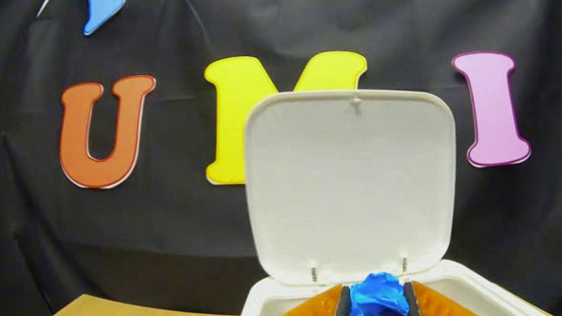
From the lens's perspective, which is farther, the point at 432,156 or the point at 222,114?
the point at 222,114

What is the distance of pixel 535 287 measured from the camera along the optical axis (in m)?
0.476

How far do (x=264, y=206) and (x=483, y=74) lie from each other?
563 mm

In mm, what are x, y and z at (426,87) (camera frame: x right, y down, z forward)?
(295, -172, 564)

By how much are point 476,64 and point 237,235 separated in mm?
638

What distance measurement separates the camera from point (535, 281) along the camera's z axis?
477 millimetres

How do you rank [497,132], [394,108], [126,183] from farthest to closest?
[126,183], [497,132], [394,108]

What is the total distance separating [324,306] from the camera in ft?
0.415

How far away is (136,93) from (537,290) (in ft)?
3.602

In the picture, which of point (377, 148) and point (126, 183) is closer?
point (377, 148)

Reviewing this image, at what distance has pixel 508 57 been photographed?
49.1 centimetres

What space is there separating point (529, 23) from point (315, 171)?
67.8 cm

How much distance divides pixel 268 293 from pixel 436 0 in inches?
28.71

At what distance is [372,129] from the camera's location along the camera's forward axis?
9.02 inches

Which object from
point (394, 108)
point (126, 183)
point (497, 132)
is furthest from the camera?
point (126, 183)

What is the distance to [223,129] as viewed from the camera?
604 millimetres

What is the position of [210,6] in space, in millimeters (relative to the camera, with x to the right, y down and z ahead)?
(-198, -399, 636)

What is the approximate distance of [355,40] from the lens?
1.967 ft

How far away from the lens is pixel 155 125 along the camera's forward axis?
2.037ft

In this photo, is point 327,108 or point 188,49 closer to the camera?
point 327,108

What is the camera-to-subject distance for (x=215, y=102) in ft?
2.017

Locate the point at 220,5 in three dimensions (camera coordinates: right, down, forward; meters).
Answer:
(-0.174, -0.400, 0.634)

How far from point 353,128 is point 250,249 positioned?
0.422 meters
